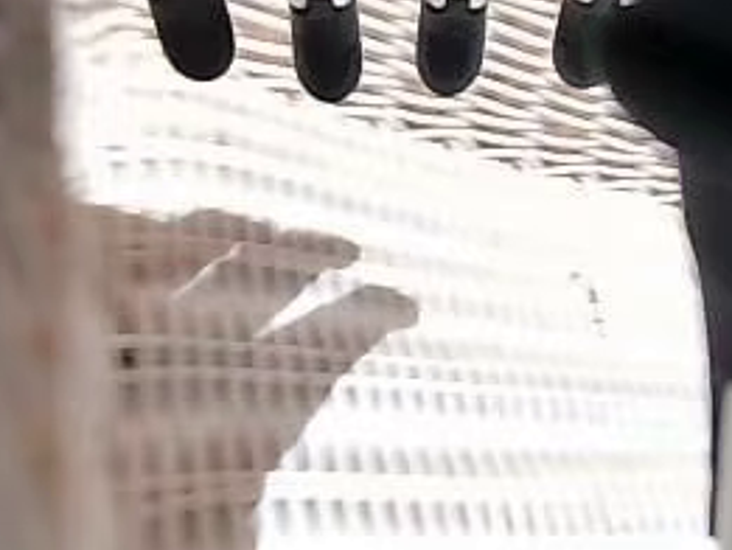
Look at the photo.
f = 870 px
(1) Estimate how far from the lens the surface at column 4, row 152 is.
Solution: 0.156 metres
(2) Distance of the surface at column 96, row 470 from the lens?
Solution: 0.135 metres
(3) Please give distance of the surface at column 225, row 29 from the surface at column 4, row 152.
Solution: 0.047 metres
